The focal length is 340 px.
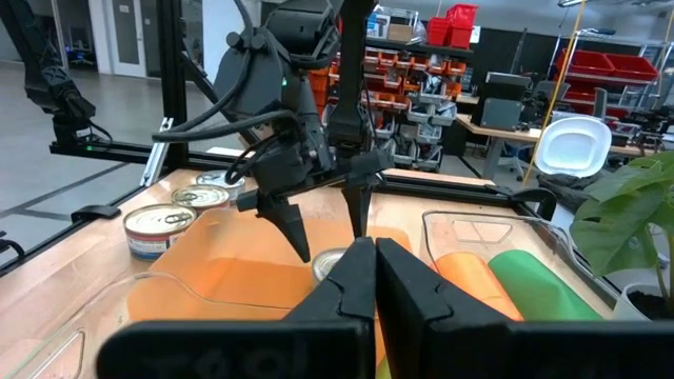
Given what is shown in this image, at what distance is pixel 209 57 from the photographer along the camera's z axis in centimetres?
370.8

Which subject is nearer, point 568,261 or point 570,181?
point 568,261

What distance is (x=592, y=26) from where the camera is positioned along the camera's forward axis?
11.702 feet

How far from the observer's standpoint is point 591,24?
3.56 meters

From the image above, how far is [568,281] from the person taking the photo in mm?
462

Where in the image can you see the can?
(330, 263)

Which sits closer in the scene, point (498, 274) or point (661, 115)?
point (498, 274)

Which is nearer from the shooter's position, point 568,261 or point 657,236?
point 657,236

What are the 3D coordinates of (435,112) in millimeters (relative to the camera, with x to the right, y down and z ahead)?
(613, -479, 2068)

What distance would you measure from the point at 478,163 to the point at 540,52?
139.3 centimetres

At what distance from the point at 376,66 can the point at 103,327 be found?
1.99 m

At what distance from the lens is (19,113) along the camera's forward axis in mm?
3308

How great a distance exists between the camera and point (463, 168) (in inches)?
124.69

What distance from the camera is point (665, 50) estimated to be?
3.51 metres

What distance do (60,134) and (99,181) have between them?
5.472ft

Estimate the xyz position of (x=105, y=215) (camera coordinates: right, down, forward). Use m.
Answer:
(-0.328, 0.035, 0.485)

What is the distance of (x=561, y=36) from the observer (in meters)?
3.48

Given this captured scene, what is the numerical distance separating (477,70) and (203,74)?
3549mm
